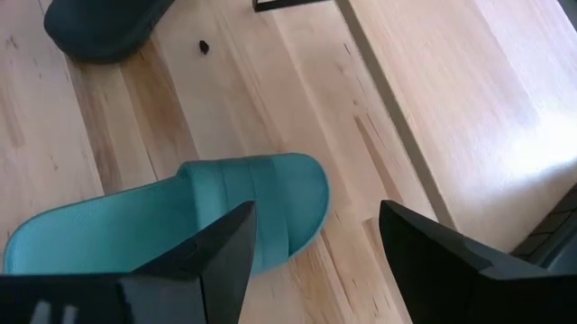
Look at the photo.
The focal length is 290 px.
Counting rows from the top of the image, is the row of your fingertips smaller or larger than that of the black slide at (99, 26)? Larger.
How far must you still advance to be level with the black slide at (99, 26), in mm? 206 millimeters.
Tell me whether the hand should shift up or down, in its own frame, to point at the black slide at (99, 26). Up.
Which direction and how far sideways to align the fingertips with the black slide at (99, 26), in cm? 19.6 centimeters left.
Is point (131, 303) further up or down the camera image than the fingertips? Down.
